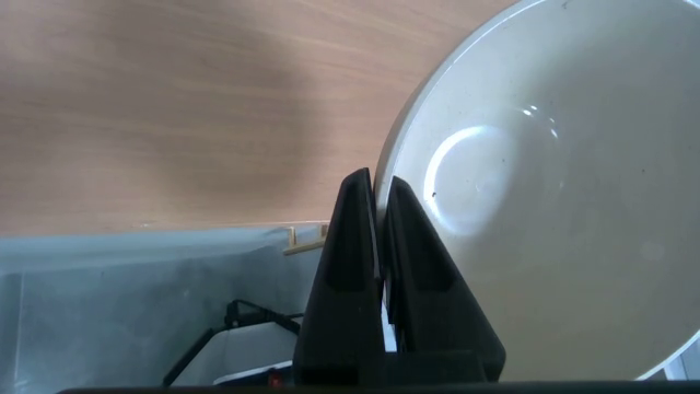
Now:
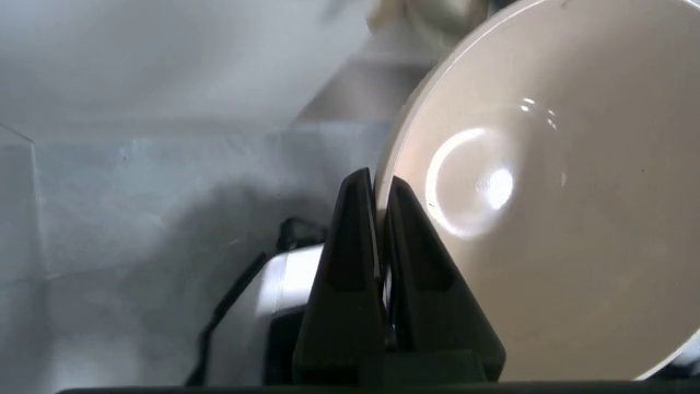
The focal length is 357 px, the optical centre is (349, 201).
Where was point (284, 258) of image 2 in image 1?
[227, 335]
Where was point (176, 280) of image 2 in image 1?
[136, 352]
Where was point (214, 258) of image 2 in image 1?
[171, 333]
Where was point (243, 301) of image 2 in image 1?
[190, 372]
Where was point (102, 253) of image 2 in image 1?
[74, 328]
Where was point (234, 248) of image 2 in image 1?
[189, 324]
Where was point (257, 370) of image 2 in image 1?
out of view
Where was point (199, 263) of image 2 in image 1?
[157, 336]
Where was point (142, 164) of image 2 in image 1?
[118, 252]
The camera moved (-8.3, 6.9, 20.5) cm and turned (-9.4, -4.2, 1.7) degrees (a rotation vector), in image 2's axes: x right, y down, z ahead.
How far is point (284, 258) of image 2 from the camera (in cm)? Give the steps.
Same point in image 1: (227, 335)
Lens distortion: small
With the camera's turn undone = (227, 335) rotated by (9.4, 4.2, -1.7) degrees = (263, 272)
Parallax in x = 263 - 284 = -21 px
Pixels from centre = 263 - 349 = -86 px
Depth = (focal length * move right - pixels from centre * move ahead) / parallax = (357 * (-8.3) - (-86) * 20.5) / (-21) = (-2963.1 - (-1763)) / (-21) = -1200.1 / (-21) = 57.1 cm
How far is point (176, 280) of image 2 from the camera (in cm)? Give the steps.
Same point in image 1: (136, 352)
Lens distortion: small
With the camera's turn undone = (136, 352) rotated by (9.4, 4.2, -1.7) degrees = (183, 288)
Parallax in y = 288 - 280 = 8 px, too small to triangulate
Depth by eye: about 70.7 cm
